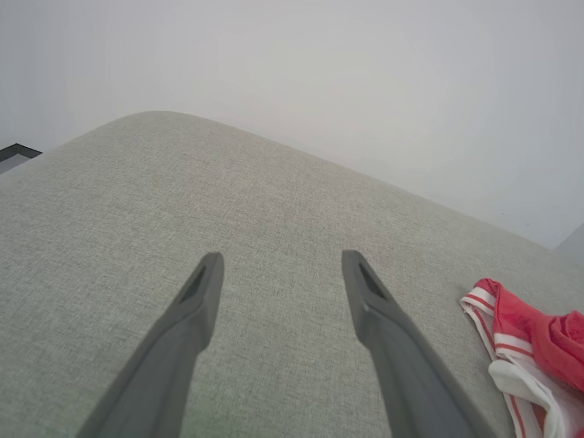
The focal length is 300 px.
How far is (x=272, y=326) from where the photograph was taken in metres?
0.20

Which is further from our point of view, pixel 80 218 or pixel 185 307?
pixel 80 218

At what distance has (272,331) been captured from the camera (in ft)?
0.63

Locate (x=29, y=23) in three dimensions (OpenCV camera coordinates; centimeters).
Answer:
(-58.1, -43.5, 63.1)

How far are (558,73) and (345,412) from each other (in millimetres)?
666

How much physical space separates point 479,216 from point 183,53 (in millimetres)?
738

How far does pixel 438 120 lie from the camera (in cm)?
58.9

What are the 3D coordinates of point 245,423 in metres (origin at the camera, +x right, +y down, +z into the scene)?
(-0.025, 0.110, 0.153)

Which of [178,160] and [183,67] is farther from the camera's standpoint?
[183,67]

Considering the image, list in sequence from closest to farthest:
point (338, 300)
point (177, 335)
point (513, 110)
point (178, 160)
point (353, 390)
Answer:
point (177, 335) < point (353, 390) < point (338, 300) < point (178, 160) < point (513, 110)

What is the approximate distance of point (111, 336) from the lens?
0.17 m

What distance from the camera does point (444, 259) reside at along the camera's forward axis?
30.5cm

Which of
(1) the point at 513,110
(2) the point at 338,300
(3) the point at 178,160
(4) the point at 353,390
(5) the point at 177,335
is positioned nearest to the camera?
(5) the point at 177,335

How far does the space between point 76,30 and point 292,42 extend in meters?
0.47

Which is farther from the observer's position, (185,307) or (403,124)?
(403,124)

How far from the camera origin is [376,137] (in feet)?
2.07

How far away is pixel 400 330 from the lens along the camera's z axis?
0.226 ft

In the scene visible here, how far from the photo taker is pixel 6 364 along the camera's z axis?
0.14 metres

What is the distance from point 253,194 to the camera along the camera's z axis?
1.001 feet

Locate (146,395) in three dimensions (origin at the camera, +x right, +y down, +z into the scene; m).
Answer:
(-0.030, 0.036, 0.058)

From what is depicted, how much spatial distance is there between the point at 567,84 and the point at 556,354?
561 mm

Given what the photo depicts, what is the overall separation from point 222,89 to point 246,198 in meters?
0.44

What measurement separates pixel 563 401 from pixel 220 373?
0.708 feet
